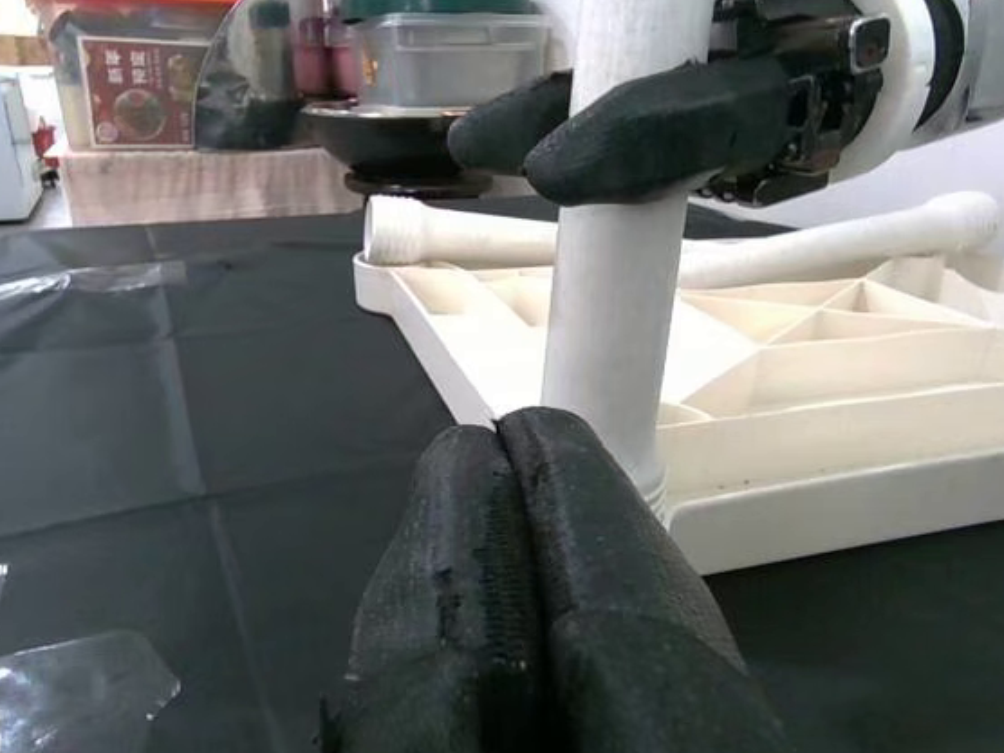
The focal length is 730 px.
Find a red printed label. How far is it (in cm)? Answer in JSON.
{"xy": [138, 78], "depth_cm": 115.4}
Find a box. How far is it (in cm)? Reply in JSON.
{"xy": [127, 42], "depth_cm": 113.2}
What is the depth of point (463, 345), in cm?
42.5
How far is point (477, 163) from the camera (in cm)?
22.1
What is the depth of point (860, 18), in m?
0.184
